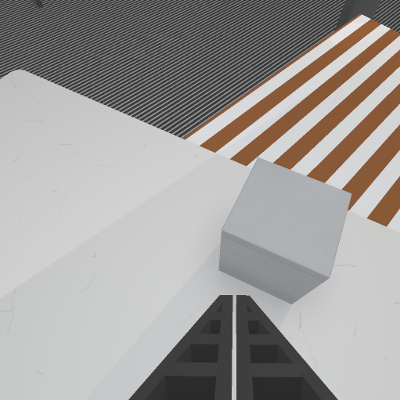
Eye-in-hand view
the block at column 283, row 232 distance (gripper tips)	0.090 m
